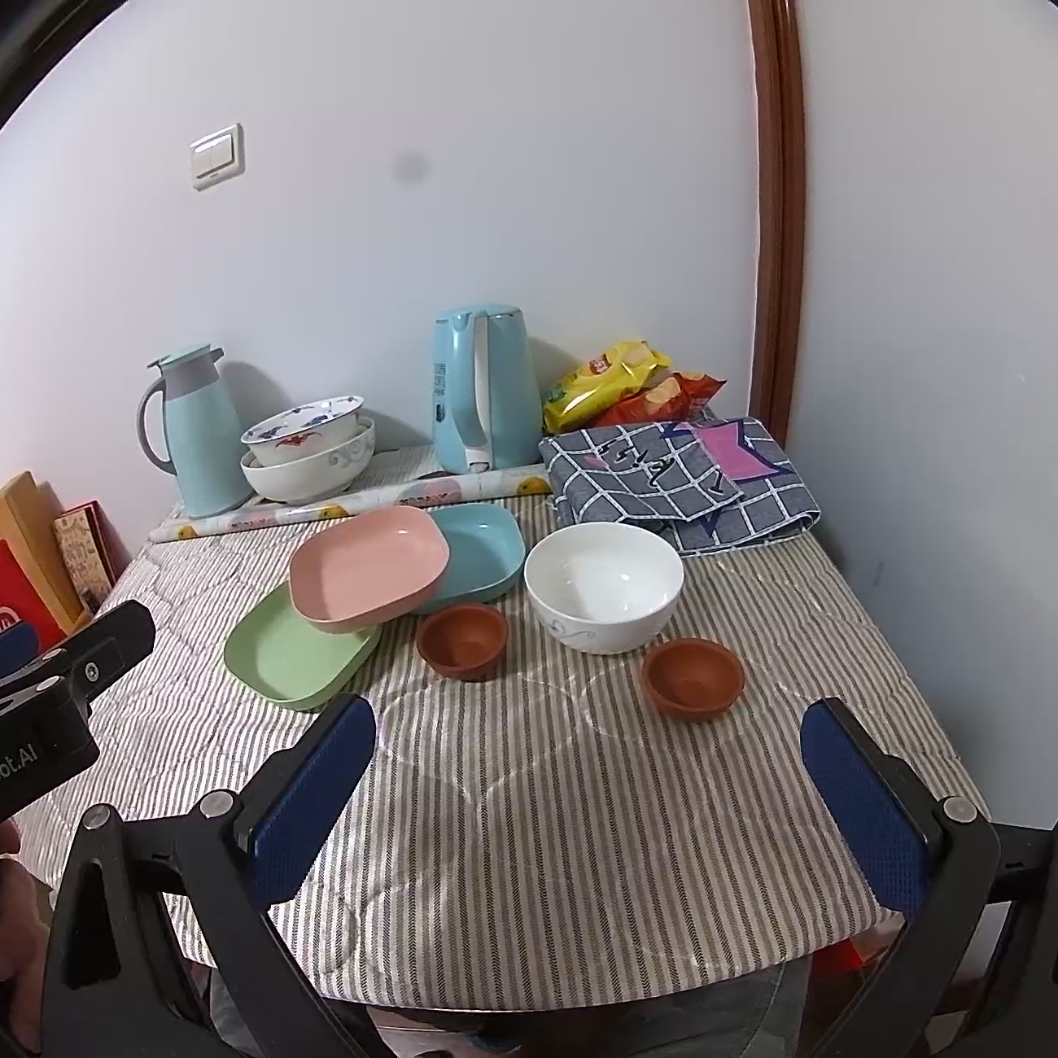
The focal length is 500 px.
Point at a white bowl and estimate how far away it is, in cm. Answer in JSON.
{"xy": [603, 585], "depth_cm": 42.7}
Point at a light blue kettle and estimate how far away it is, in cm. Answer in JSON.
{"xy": [486, 383], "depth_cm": 53.9}
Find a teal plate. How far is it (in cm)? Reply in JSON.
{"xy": [481, 534], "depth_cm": 50.6}
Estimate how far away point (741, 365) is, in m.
0.736
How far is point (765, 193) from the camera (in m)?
0.554
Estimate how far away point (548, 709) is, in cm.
34.9
